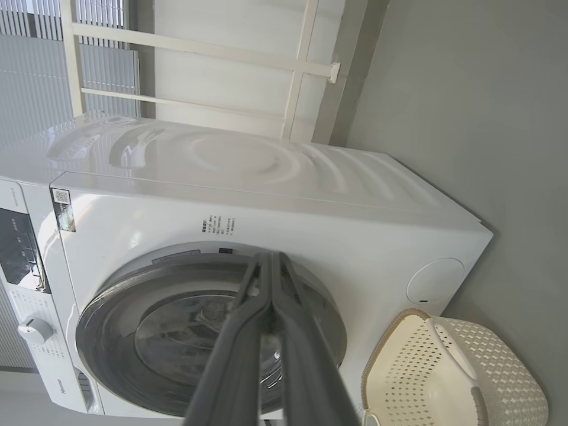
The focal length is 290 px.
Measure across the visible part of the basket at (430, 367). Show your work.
Actual span ≈ 24.5 cm
Endpoints: (367, 367), (524, 367)
Apparent span = 524 − 367 = 157 px
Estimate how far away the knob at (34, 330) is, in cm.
48.3
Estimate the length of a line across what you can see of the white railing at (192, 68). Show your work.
Actual span ≈ 89.0 cm
Endpoints: (67, 68), (338, 68)
Apparent span = 338 − 67 = 271 px
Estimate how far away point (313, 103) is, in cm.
114.6
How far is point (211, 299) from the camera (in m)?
0.467
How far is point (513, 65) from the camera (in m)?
0.458
